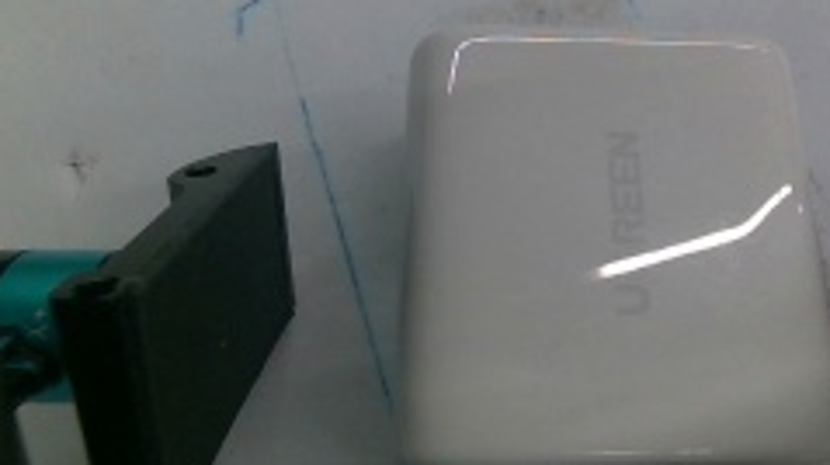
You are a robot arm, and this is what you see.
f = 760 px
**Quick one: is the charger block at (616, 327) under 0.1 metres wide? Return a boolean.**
true

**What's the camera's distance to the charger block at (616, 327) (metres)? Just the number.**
0.075

